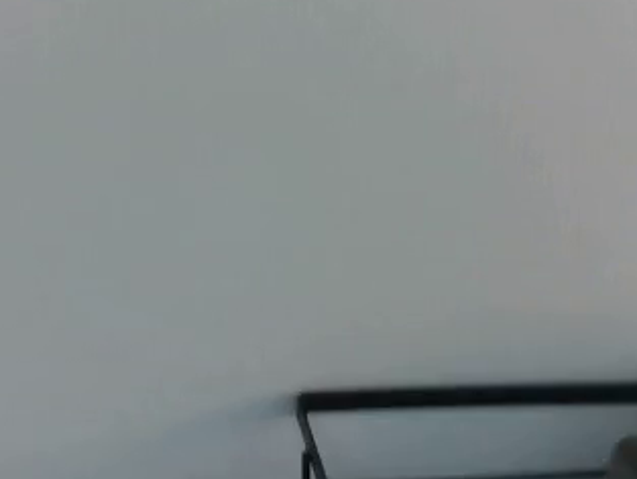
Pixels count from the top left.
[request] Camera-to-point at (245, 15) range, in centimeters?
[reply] 47 centimeters.
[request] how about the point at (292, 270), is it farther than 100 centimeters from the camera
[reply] No.
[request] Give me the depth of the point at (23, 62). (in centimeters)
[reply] 46 centimeters.
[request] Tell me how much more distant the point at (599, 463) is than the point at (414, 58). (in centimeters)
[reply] 14 centimeters.
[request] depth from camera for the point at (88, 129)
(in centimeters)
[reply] 48 centimeters.
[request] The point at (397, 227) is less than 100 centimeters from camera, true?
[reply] Yes.
